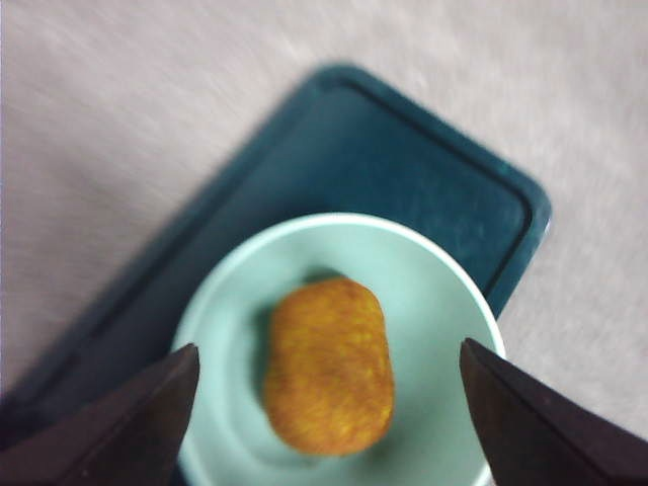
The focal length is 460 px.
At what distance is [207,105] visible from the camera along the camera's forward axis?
269 mm

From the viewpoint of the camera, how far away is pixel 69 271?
9.06 inches

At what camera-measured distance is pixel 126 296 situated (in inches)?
8.86

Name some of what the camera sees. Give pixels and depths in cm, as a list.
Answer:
- yellow-brown fruit [329, 368]: 18.0 cm

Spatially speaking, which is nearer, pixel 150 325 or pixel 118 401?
pixel 118 401

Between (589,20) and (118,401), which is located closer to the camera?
(118,401)

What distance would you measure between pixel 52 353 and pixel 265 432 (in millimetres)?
105

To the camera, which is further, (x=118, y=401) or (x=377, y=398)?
(x=377, y=398)

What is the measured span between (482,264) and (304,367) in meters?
0.12

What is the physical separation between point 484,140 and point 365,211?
0.295ft

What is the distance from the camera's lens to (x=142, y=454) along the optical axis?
93mm

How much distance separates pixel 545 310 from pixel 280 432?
0.506 ft

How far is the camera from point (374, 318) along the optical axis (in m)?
0.19

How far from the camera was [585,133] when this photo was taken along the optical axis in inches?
11.33

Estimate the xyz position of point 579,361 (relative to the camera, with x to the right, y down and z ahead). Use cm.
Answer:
(12.9, 6.1, 24.0)

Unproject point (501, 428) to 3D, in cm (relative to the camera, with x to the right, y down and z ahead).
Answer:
(3.6, 3.9, 9.8)

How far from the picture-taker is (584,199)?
27.2 centimetres

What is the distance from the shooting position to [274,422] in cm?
18.5
